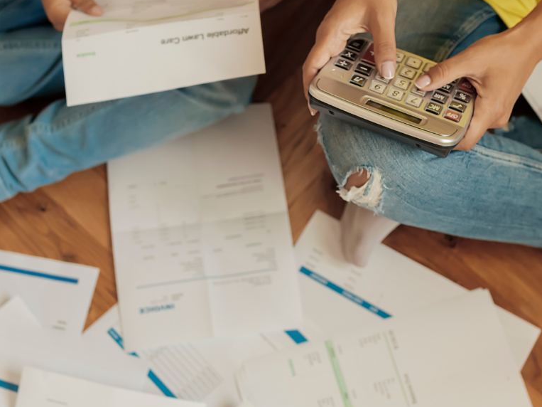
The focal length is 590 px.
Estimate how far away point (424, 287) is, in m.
0.778
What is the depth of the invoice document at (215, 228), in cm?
80.7
